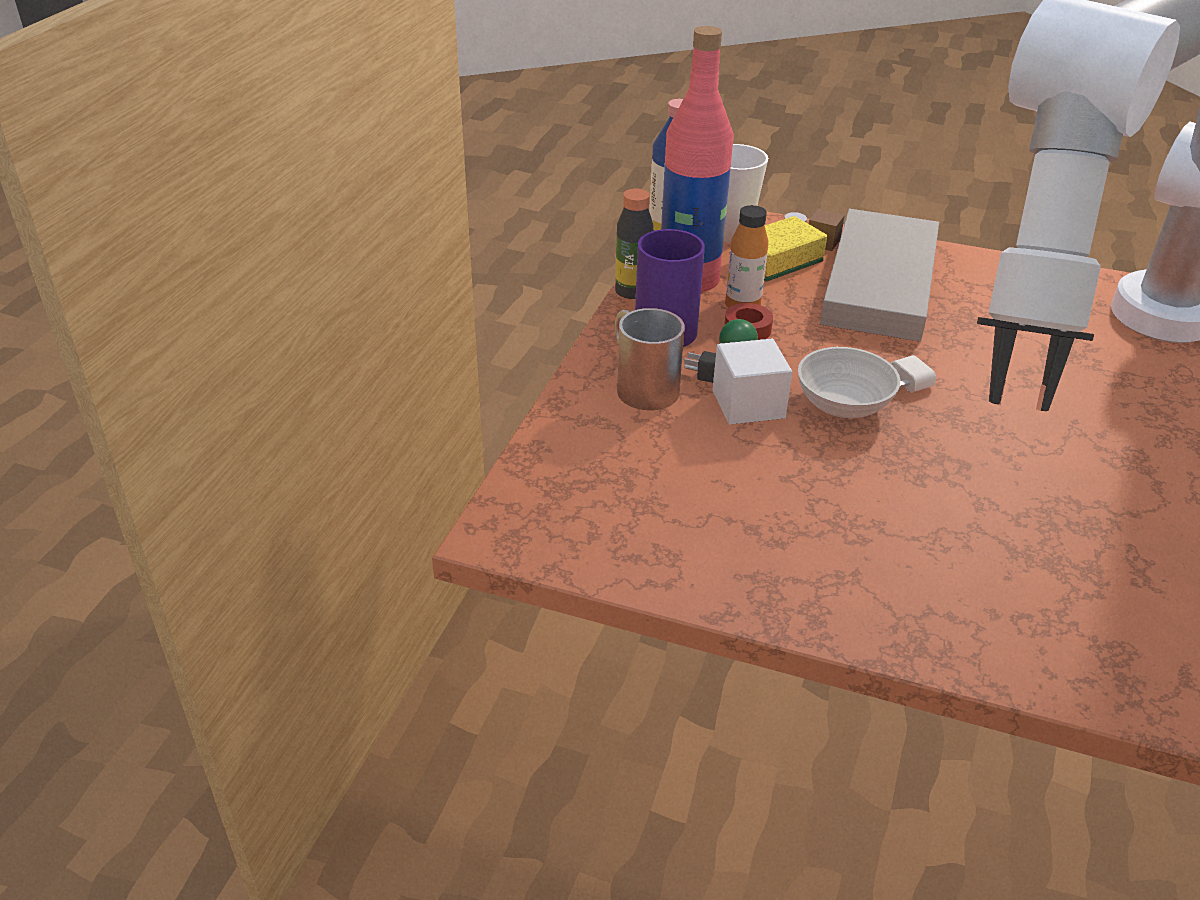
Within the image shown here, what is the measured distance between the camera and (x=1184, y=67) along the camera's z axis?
13.498 ft

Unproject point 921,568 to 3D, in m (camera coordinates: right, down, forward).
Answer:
(0.285, 0.105, 0.983)

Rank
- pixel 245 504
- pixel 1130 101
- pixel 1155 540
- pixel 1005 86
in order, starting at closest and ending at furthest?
1. pixel 1130 101
2. pixel 1155 540
3. pixel 245 504
4. pixel 1005 86

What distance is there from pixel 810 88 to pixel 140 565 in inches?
138.09

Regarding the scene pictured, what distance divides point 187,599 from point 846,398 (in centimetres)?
74.2

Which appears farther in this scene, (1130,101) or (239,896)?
(239,896)

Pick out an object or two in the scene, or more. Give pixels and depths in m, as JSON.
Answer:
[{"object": "cube", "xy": [751, 381], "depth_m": 1.110}]

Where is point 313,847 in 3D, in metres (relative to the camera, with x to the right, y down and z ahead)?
(-0.429, 0.595, 1.660)

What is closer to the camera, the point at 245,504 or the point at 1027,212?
the point at 1027,212

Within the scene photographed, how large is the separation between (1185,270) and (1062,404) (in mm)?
233

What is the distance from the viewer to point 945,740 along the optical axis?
1.830 meters

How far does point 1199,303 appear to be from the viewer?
1275 mm

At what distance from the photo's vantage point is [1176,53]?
0.886 meters

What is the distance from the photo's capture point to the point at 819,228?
1.421 meters

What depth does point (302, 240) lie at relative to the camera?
1267 mm

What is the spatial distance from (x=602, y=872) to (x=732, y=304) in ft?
2.864

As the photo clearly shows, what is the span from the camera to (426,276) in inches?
63.09

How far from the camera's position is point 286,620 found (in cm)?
142.9
